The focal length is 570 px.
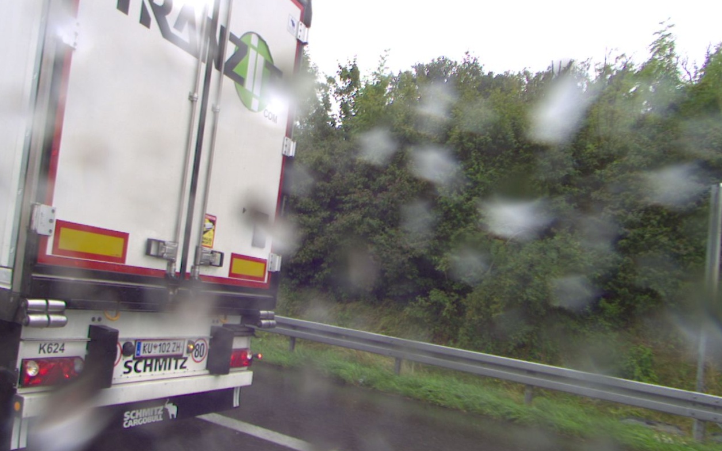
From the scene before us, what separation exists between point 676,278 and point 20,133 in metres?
11.5

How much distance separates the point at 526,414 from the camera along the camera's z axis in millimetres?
7837

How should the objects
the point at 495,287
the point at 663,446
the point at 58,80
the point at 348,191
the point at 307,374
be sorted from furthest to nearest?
the point at 348,191 > the point at 495,287 > the point at 307,374 > the point at 663,446 > the point at 58,80

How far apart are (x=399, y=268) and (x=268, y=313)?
7.92 metres

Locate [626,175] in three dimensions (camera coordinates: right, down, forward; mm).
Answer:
(5160, -920, 12035)

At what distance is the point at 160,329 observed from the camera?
12.7 ft

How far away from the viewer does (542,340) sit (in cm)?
1206

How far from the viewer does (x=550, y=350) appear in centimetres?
1184

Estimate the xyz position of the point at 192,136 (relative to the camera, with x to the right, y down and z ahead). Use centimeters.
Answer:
(-124, -63, 410)

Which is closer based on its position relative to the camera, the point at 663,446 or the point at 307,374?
the point at 663,446

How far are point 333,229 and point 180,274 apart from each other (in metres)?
9.91

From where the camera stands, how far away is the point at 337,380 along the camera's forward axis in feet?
29.3

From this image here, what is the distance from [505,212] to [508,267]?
1.81 m

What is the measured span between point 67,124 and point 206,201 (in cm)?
122

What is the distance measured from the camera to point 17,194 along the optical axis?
3.01 m

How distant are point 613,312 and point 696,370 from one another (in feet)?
5.50

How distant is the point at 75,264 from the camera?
10.5 ft

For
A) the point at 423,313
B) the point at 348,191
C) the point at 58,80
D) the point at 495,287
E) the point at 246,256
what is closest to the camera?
the point at 58,80

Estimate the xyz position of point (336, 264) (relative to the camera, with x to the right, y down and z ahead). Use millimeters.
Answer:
(-619, 936, 13907)

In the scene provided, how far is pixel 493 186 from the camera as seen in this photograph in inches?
501

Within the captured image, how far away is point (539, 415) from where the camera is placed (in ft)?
25.7

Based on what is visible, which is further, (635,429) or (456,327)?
(456,327)

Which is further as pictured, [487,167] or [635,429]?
[487,167]
